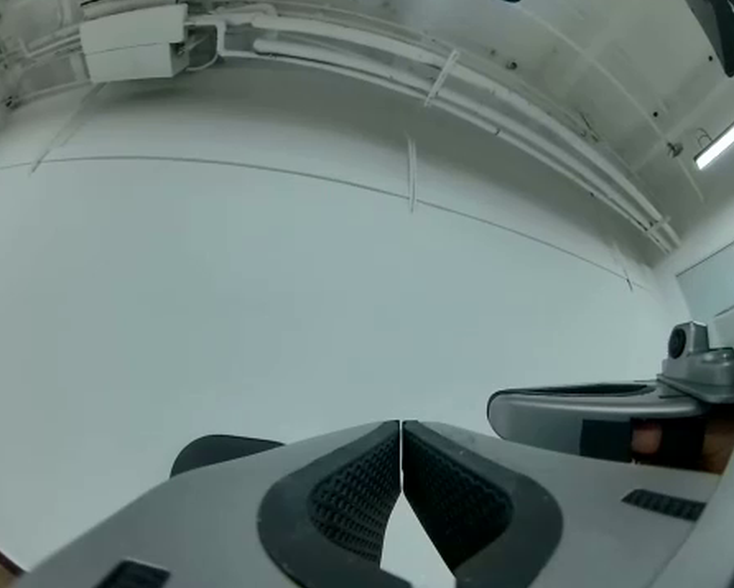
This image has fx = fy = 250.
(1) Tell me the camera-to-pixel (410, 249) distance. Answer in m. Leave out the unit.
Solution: 1.3
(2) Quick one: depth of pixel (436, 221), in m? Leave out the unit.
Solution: 1.4
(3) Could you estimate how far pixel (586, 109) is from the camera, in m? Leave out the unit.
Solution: 2.1
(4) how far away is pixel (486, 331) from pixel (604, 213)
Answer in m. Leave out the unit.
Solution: 3.4
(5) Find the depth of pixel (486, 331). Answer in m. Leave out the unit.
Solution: 1.2
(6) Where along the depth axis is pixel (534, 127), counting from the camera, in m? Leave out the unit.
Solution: 1.6
